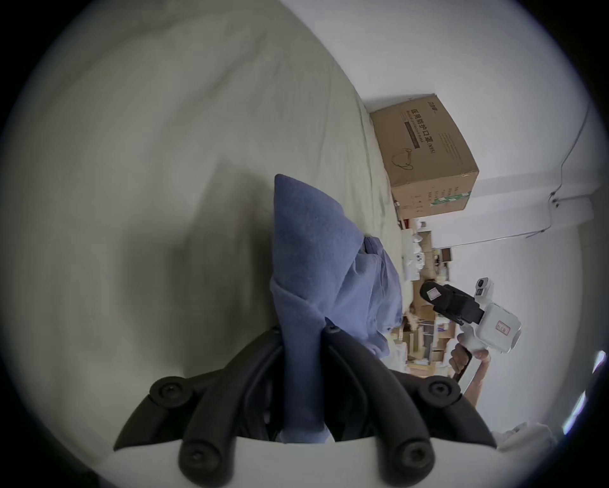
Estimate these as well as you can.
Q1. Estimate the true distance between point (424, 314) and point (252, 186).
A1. 202.4 centimeters

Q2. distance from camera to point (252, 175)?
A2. 11.7 centimeters

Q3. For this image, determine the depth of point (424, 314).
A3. 150.6 centimeters

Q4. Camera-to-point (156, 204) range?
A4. 6.5 centimeters

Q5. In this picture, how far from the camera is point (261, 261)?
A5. 11.6 centimeters

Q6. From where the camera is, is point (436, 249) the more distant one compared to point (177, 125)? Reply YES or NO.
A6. YES

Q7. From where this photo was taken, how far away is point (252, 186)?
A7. 11.6 centimeters

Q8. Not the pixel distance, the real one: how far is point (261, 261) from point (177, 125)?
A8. 10.1 centimeters

